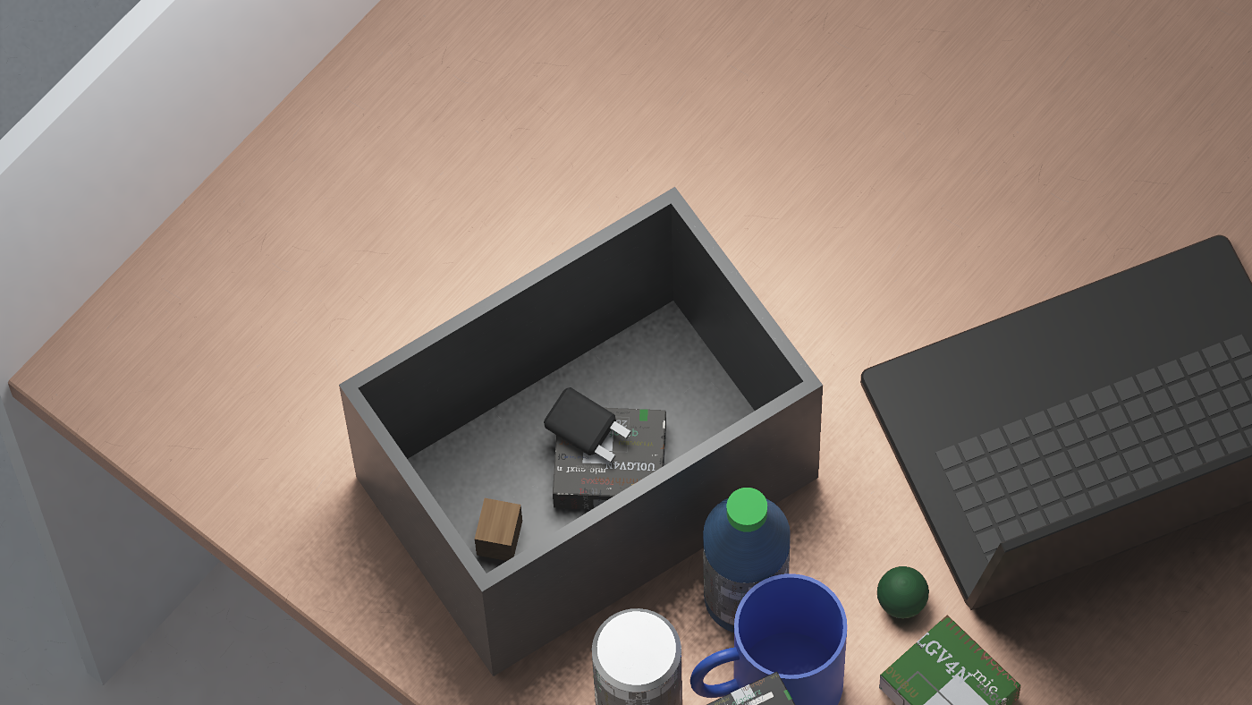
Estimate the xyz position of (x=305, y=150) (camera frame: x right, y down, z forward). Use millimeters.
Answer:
(-259, -163, 3532)

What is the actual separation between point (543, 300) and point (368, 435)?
0.579 ft

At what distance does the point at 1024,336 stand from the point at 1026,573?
239 mm

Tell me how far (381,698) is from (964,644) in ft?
2.83

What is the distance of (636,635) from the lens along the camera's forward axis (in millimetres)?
3213

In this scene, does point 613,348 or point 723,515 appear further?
point 613,348

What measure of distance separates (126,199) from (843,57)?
59.7cm

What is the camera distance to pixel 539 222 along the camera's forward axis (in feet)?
11.48

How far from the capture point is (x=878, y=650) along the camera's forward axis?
10.942 ft

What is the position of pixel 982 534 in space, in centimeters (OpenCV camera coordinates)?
(27.4, 14.0, 336.1)

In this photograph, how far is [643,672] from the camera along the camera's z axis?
320.1cm

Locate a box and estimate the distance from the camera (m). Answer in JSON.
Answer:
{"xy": [948, 672], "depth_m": 3.295}

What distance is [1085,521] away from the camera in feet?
10.37

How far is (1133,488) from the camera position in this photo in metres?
3.38

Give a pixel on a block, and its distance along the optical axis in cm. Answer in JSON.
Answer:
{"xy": [498, 530], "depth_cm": 334.7}

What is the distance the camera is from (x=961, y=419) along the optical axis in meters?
3.40

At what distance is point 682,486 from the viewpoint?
324.4 cm
